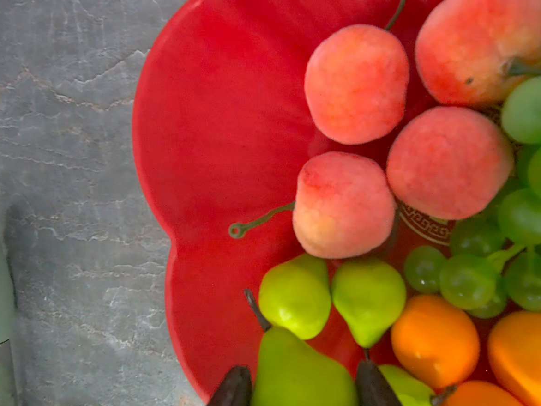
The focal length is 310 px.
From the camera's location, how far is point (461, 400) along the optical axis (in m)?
0.104

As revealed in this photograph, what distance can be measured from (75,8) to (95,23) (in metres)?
0.018

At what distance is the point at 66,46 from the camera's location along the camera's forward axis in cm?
20.9

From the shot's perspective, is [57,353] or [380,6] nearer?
[380,6]

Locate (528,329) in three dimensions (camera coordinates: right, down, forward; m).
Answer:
(0.091, 0.041, 0.099)

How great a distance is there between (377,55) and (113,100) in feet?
0.532

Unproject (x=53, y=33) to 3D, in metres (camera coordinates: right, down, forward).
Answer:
(-0.134, -0.100, 0.212)

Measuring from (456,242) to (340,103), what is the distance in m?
0.071

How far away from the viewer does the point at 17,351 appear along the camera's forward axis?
0.247 m

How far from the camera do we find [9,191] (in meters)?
0.238

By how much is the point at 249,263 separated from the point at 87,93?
0.493ft

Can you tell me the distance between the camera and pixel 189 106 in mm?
131

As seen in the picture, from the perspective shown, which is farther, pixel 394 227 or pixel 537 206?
pixel 394 227

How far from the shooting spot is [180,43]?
0.123 m

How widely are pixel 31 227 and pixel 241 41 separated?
19.9 centimetres

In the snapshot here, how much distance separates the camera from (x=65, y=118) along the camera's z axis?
0.213 meters

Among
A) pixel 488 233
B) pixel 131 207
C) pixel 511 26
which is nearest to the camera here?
pixel 511 26

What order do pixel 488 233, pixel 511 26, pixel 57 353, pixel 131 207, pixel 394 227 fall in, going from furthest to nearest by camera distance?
pixel 57 353
pixel 131 207
pixel 394 227
pixel 488 233
pixel 511 26

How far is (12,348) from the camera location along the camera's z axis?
0.248m

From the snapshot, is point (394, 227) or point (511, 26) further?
point (394, 227)

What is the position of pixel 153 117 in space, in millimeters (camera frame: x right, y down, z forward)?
(-45, -31, 129)

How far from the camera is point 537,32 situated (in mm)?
85

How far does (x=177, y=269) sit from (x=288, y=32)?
0.102m
